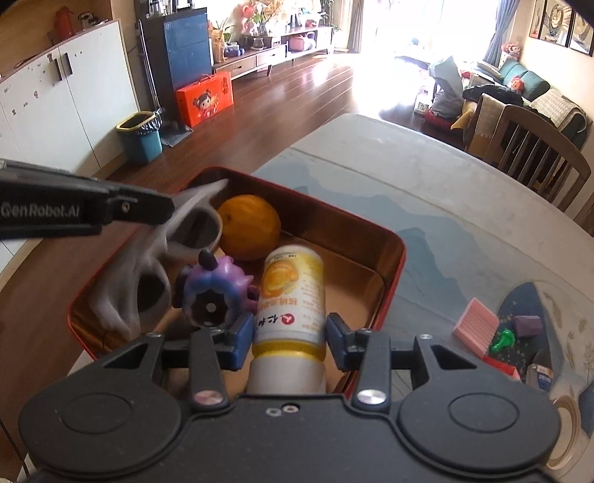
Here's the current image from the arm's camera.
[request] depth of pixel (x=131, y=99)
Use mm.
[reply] 1362 mm from the camera.
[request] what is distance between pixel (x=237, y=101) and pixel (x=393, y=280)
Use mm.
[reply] 2427 mm or so.
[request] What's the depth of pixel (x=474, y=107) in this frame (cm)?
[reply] Looks like 138.1 cm.
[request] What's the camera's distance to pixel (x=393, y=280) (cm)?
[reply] 17.1 cm.
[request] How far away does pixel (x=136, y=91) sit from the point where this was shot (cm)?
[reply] Depth: 146.5 cm.
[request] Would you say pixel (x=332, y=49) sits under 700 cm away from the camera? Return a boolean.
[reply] true
